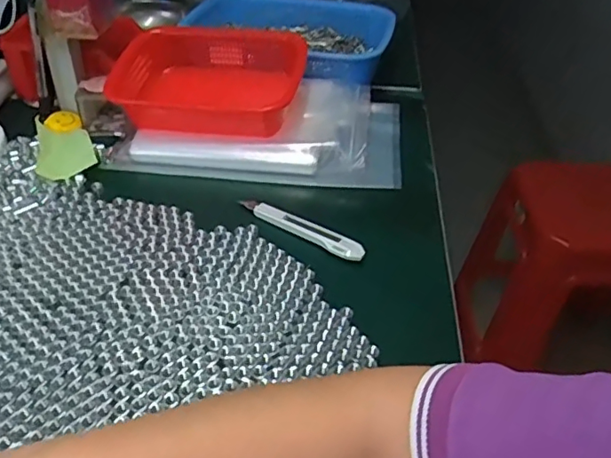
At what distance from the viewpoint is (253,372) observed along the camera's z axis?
1.413ft

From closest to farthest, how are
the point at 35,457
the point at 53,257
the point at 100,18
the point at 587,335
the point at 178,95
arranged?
1. the point at 35,457
2. the point at 53,257
3. the point at 100,18
4. the point at 178,95
5. the point at 587,335

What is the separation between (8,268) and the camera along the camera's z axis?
1.663ft

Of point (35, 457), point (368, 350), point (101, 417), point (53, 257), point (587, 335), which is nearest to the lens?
point (35, 457)

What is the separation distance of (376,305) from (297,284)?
7.1 centimetres

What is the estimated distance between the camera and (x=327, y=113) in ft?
2.180

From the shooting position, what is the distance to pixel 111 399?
0.408m

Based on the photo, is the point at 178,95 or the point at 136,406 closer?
the point at 136,406

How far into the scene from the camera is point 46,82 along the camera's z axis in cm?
68.6

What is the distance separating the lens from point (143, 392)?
41.2 cm

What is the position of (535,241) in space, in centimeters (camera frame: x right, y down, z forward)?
(40.2, 2.2, 100.2)

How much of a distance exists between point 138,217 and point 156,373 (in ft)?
0.632

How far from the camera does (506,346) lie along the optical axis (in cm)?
125.1

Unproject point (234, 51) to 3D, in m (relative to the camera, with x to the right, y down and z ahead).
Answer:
(-0.087, -0.218, 0.705)

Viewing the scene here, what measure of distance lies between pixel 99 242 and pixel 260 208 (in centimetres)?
15.8

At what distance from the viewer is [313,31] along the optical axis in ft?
2.883

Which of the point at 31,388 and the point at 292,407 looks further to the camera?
the point at 31,388

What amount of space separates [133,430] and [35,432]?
13.2 centimetres

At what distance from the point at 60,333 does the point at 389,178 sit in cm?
36.3

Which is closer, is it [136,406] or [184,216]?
[136,406]

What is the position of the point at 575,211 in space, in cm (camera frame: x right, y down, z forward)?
(47.3, -3.0, 100.7)

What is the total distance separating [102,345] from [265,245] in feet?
0.555

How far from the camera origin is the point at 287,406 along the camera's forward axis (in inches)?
12.10
